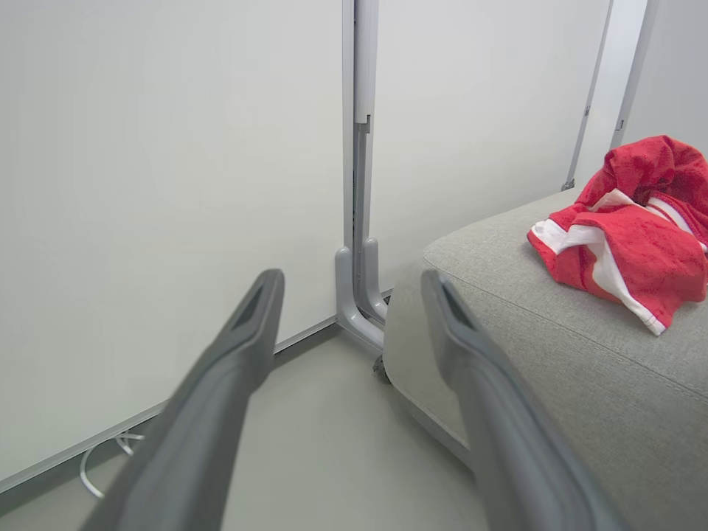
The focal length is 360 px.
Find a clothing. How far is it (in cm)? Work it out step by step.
Location: (637, 228)
Edges: (597, 173), (687, 302)
Span in pixels = sqrt((687 - 597)^2 + (302 - 173)^2) = 157 px
Physical span ≈ 16.6 cm
Distance = focal length * physical span / span in pixels = 360 * 16.6 / 157 = 38.1 cm
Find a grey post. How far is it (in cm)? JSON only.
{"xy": [357, 185], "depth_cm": 74.9}
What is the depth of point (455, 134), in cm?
89.1
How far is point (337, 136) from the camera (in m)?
0.666
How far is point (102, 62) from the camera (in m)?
0.405
